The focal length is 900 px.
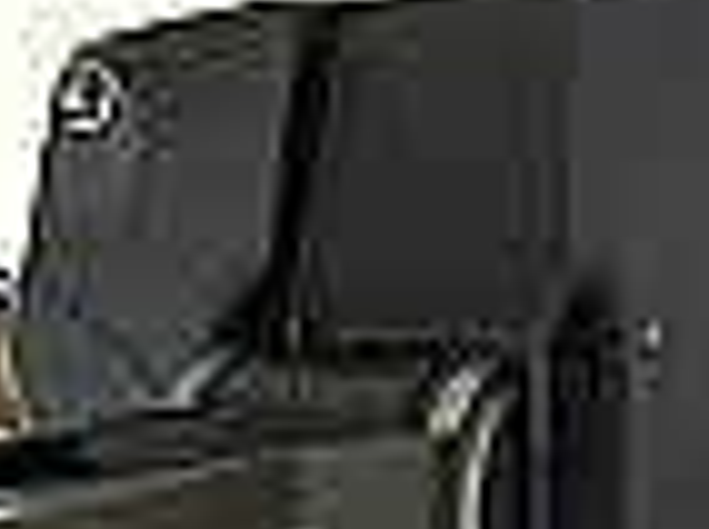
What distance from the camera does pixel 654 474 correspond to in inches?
16.30

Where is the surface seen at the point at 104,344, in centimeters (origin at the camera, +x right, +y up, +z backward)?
(-16.3, -5.2, -62.4)

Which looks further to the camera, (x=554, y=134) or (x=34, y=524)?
(x=554, y=134)

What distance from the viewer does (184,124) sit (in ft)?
2.052

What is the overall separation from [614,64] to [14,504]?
0.349m

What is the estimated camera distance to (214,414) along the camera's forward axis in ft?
1.400

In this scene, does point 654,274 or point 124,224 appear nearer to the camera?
point 654,274

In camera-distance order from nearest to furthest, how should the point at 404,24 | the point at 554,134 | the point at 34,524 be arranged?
the point at 34,524
the point at 554,134
the point at 404,24

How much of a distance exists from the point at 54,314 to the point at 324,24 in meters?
0.273

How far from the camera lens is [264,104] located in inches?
23.21

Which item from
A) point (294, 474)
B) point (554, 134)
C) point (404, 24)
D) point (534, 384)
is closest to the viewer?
point (294, 474)

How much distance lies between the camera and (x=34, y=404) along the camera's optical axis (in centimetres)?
65.3

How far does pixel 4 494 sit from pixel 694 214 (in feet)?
1.055

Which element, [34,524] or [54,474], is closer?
[34,524]

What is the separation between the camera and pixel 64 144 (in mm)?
683

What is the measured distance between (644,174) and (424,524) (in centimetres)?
20.3

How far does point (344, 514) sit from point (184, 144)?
346 mm

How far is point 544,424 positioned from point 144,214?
13.17 inches

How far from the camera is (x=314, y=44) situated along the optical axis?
1.962 ft

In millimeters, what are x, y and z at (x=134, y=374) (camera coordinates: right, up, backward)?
(-139, -70, -606)

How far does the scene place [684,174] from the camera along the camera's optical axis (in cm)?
43.1

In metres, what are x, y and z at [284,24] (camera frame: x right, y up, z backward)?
(-0.044, 0.157, -0.593)

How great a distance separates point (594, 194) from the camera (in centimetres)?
45.1
